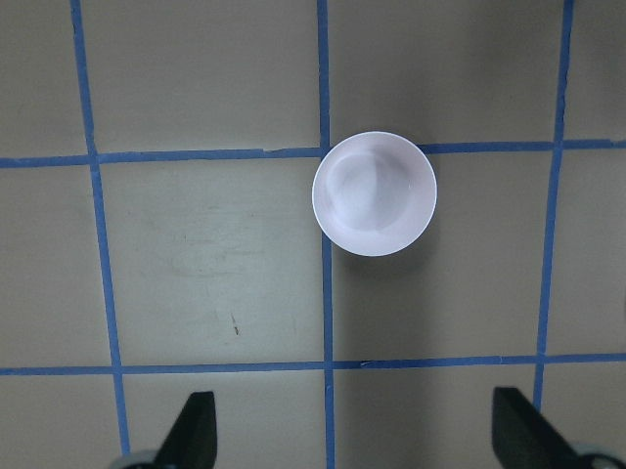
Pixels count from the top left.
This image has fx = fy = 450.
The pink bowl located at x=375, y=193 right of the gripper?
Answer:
Yes
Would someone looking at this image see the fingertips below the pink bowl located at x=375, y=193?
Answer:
Yes
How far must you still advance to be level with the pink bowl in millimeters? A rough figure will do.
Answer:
322mm
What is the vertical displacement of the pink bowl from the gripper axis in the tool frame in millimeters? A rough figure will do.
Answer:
66mm up
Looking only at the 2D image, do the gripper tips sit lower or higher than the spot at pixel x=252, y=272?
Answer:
Lower
